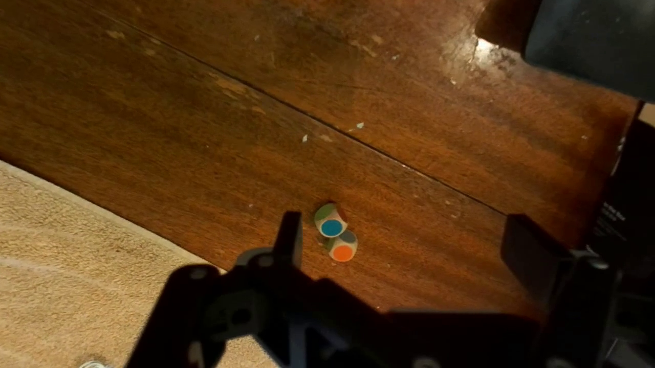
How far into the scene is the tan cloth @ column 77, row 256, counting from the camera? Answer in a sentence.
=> The tan cloth @ column 77, row 256 lies at roughly 31.1 centimeters from the camera.
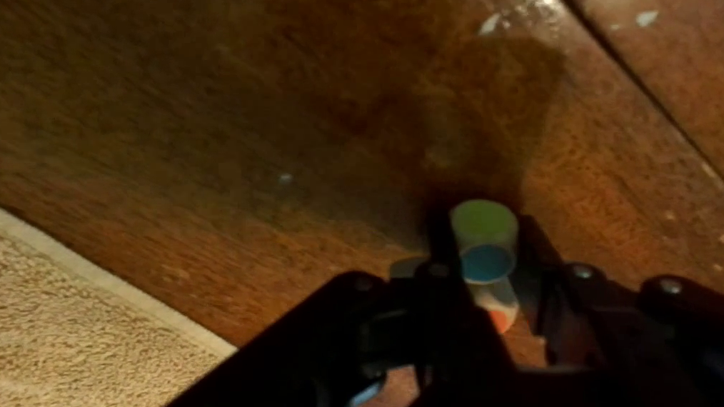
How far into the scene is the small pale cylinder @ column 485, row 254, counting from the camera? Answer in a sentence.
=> The small pale cylinder @ column 485, row 254 lies at roughly 15.7 centimeters from the camera.
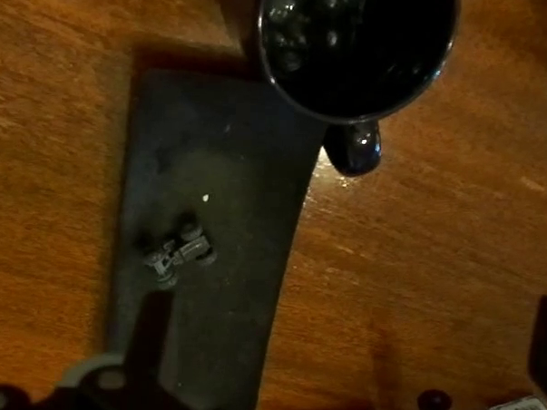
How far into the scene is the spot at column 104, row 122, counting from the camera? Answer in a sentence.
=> The spot at column 104, row 122 lies at roughly 35.3 centimeters from the camera.
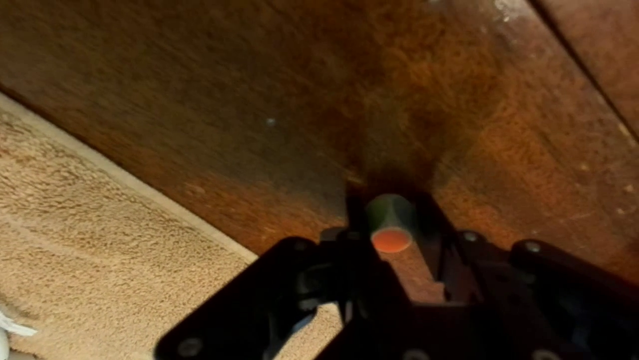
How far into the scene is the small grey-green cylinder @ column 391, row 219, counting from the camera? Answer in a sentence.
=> The small grey-green cylinder @ column 391, row 219 lies at roughly 15.9 centimeters from the camera.
